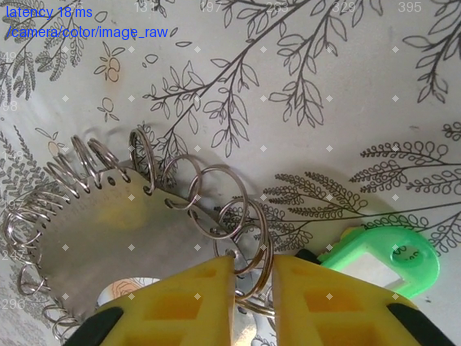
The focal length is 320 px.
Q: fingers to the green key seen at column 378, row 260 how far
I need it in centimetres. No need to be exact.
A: 3 cm
